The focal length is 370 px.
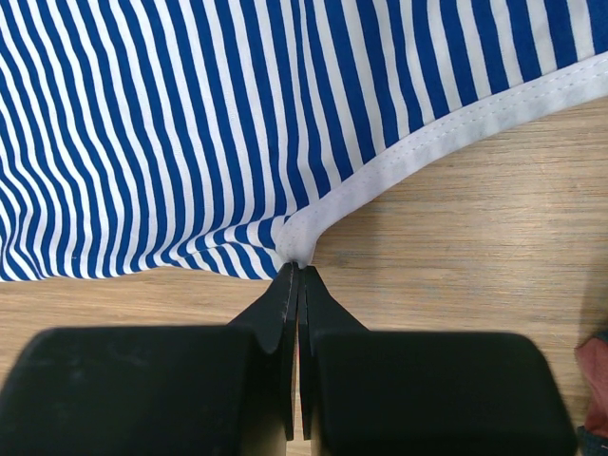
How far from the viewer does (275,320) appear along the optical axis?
86 millimetres

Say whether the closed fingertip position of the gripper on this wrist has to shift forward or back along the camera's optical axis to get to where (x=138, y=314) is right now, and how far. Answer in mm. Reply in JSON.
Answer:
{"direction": "forward", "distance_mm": 48}

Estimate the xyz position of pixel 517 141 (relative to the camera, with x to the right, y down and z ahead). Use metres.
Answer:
(0.073, -0.030, 0.126)

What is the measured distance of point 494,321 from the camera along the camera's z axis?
15.0cm

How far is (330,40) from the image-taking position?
126 millimetres

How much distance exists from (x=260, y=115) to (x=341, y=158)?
0.04m

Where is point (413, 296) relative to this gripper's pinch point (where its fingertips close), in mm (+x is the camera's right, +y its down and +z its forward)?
(48, 11, 5)

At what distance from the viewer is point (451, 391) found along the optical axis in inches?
1.21

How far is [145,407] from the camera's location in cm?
3.0

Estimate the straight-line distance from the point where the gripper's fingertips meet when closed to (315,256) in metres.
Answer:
0.01

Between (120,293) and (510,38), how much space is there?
204 mm

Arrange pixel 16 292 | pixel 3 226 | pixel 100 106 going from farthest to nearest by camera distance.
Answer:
pixel 16 292, pixel 3 226, pixel 100 106

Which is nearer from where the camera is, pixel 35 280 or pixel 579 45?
pixel 579 45

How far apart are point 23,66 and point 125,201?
0.228 feet

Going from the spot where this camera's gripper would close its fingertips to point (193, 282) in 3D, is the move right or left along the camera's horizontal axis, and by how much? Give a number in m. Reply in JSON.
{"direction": "left", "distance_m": 0.052}

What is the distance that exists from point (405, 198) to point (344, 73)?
5.1cm

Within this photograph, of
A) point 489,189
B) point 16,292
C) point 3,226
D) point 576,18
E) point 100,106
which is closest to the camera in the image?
point 576,18

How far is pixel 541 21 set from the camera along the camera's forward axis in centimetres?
11.2

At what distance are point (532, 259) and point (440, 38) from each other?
86 mm

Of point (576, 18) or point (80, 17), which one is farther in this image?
point (80, 17)

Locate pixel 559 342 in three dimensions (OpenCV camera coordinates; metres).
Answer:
(0.100, 0.046, 0.146)

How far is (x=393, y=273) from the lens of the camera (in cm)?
15.4

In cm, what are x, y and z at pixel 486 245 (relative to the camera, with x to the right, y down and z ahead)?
(6.9, 0.7, 14.1)

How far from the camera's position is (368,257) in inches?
6.07

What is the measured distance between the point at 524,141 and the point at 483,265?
0.157 feet

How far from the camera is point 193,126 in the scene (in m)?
0.15
